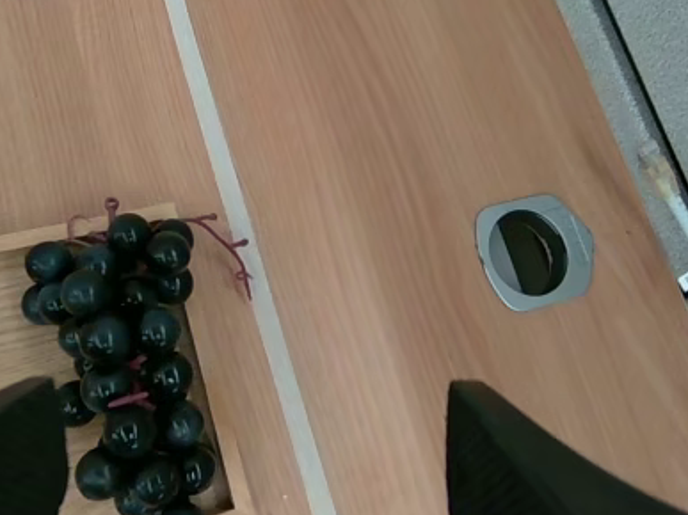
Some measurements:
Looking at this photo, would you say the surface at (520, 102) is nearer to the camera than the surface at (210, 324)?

No

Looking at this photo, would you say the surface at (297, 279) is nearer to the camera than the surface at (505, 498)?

No

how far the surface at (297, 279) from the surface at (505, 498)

Approx. 30.4 cm

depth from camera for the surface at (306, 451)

Approx. 36.5 cm

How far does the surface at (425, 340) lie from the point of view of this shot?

Approx. 40.0 cm

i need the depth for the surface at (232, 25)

Approx. 41.5 cm

